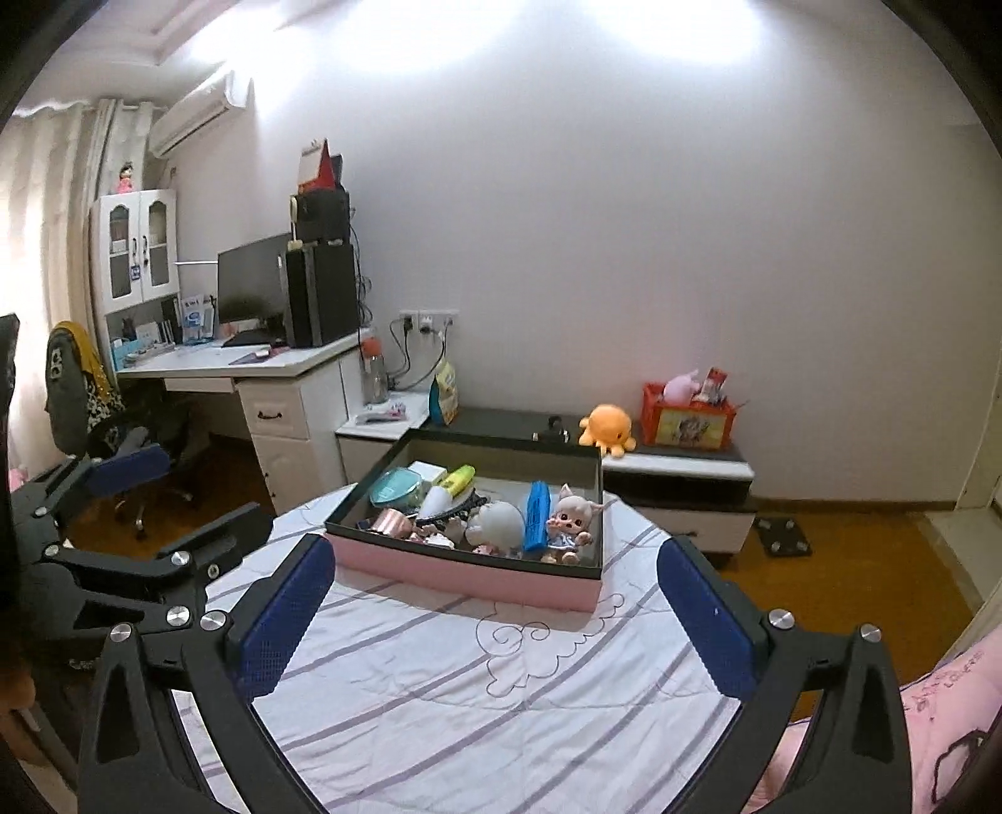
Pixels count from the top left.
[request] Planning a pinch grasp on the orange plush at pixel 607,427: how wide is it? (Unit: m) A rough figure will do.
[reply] About 0.15 meters.
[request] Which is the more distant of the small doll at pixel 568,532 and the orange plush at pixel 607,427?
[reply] That's the orange plush.
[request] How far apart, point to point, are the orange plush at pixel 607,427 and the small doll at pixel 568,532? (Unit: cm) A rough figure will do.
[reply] It comes to 89 centimeters.
